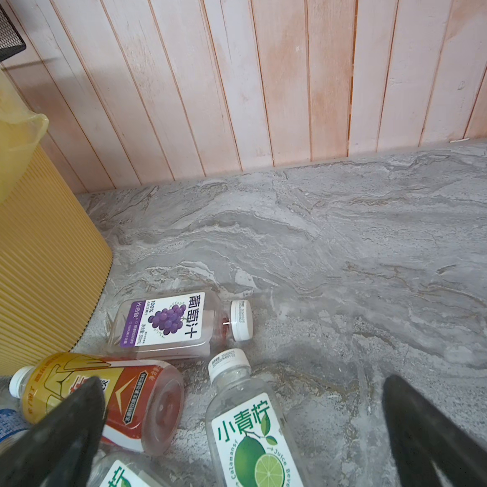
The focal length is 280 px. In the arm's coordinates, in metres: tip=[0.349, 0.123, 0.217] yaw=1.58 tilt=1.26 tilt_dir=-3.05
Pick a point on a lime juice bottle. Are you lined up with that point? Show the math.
Lime juice bottle: at (251, 446)
Going straight down, the gripper lands at: (291, 466)
Error right in the image ≈ -0.029 m
Error up in the image ≈ 0.012 m
Image right, in the arm's axes = (cos(yaw), sin(yaw)) = (cos(1.58), sin(1.58)) = (-0.009, 1.000)
Image up, in the arm's axes = (-sin(yaw), cos(yaw)) = (-1.000, -0.009)
Move = error right × image right + error up × image up = -0.029 × (-0.009, 1.000) + 0.012 × (-1.000, -0.009) = (-0.012, -0.029) m
Target = tip + move = (0.349, 0.123) + (-0.012, -0.029) = (0.337, 0.094) m
Length of the move = √((-0.012)² + (-0.029)²) = 0.031 m
Lined up (within 0.02 m)? 0.031 ≥ 0.02, so no
